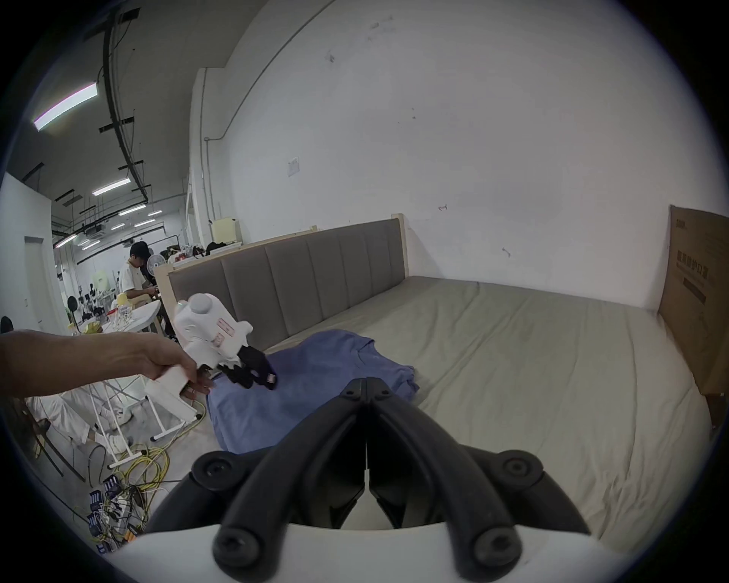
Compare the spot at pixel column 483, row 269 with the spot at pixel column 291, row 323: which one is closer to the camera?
The spot at pixel column 291, row 323
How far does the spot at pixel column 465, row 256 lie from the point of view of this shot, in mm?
About 1041 millimetres
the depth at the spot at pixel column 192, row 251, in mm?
About 2656 millimetres
